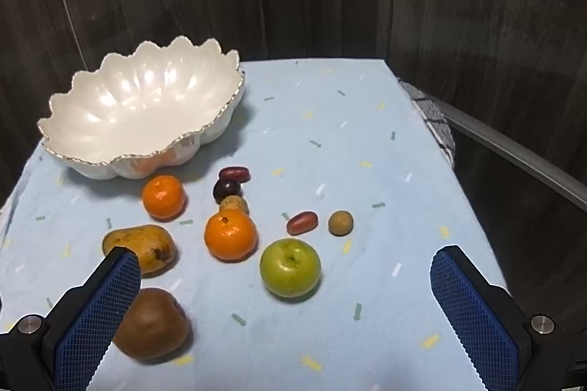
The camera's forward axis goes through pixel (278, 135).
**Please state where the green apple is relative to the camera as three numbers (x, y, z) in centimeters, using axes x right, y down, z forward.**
(0.5, 8.8, 25.3)

